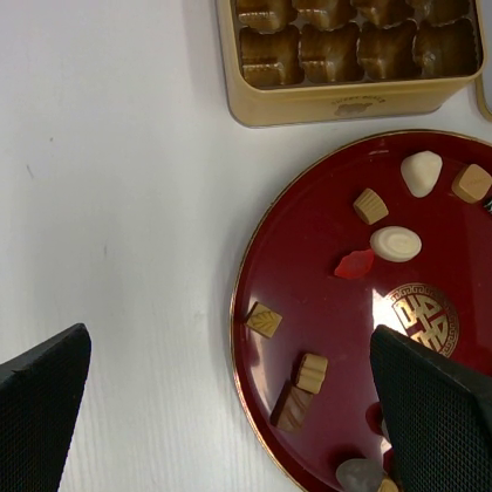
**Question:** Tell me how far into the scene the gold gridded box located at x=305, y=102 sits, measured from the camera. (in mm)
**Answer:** Close to 325 mm.

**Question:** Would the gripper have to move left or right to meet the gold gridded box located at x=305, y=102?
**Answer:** right

